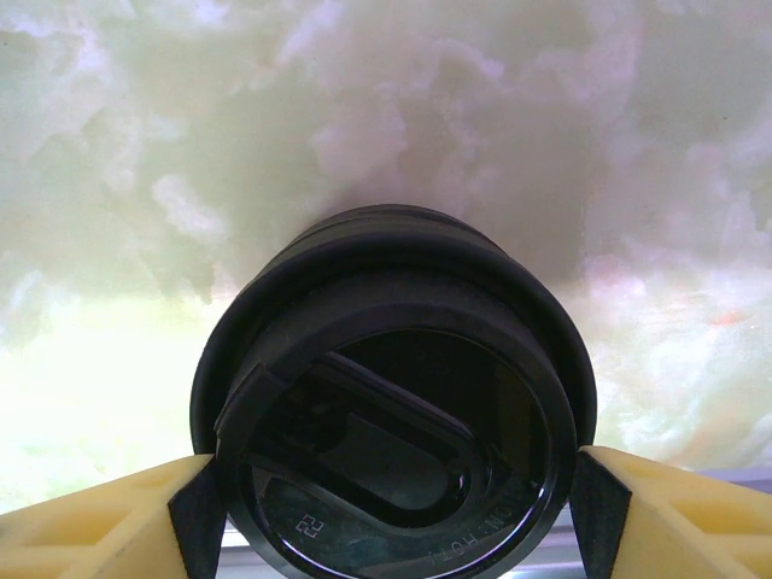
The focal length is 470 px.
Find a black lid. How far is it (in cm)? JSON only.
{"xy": [405, 415], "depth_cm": 8.5}
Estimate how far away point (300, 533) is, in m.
0.10
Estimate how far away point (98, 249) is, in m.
0.15
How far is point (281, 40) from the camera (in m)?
0.13
